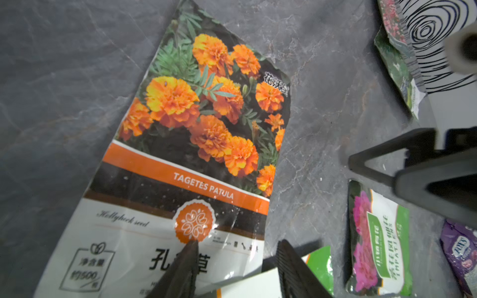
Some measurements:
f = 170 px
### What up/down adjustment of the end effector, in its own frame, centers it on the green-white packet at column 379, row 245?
8.8cm down

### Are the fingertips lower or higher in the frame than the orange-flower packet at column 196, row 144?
Lower

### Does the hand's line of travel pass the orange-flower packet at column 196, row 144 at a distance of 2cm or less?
No

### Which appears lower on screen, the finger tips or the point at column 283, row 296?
The point at column 283, row 296

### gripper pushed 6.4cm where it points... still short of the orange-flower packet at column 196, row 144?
No

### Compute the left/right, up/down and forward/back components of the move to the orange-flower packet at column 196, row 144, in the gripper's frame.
2.5cm left, then 4.4cm up, then 3.4cm forward

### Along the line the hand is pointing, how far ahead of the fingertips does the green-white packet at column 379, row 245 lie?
6.1cm

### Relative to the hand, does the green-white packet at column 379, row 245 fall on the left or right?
Right

